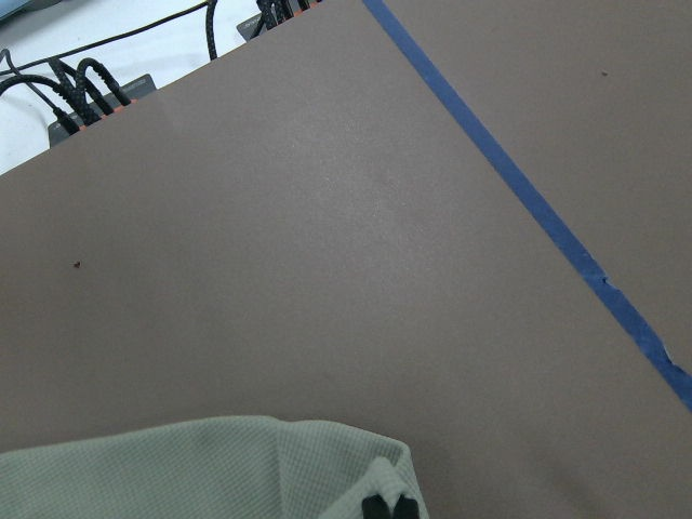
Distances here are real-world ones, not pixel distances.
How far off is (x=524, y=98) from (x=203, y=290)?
0.644 ft

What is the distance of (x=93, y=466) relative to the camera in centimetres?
22.4

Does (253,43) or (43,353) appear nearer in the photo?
(43,353)

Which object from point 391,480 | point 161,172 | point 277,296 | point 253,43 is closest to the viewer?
point 391,480

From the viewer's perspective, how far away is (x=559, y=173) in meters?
0.251

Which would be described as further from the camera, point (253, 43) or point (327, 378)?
point (253, 43)

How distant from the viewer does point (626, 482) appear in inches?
7.90

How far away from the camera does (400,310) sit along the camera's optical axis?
23.5 centimetres

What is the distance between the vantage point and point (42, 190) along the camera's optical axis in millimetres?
281

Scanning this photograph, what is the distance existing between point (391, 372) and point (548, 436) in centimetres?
7.0

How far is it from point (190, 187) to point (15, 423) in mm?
142

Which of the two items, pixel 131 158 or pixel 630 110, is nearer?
pixel 630 110

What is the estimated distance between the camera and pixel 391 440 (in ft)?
0.684

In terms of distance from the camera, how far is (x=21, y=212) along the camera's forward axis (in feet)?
0.909

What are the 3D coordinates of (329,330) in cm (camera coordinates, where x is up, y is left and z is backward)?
(-3.4, 0.9, -23.6)

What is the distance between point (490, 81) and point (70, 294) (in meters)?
0.250

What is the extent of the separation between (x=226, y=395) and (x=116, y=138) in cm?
16.3

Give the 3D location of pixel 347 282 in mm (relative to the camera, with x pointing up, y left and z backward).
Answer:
(-12, 0, -243)

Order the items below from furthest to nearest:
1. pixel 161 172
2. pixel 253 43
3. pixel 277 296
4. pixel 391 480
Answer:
pixel 253 43
pixel 161 172
pixel 277 296
pixel 391 480

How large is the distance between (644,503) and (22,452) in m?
0.270

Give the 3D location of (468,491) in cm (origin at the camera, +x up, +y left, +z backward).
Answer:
(-9.6, -5.0, -20.6)

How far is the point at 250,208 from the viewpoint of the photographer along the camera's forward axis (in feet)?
0.863

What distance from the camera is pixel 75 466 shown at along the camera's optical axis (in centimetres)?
22.5
